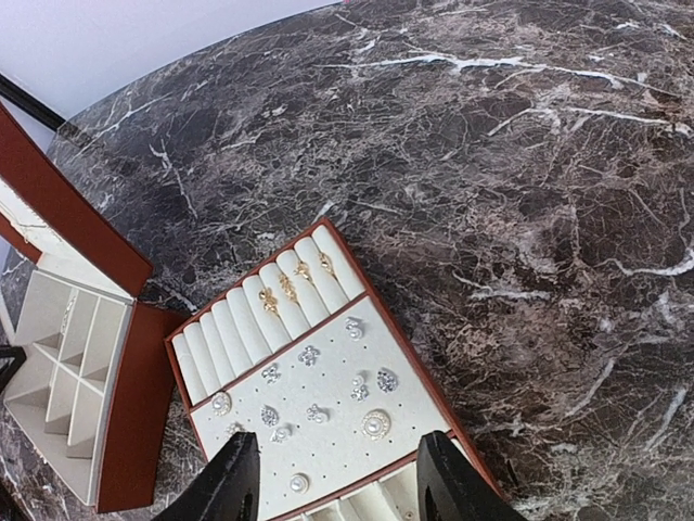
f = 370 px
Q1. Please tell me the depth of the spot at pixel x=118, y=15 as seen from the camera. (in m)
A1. 0.410 metres

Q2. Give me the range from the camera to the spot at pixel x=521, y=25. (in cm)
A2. 26.0 centimetres

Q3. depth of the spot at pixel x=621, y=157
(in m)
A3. 0.194 metres

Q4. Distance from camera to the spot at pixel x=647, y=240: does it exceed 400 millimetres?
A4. no

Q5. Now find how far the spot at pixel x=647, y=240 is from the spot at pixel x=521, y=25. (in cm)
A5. 21.8 centimetres

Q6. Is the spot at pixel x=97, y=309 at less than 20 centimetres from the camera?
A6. no

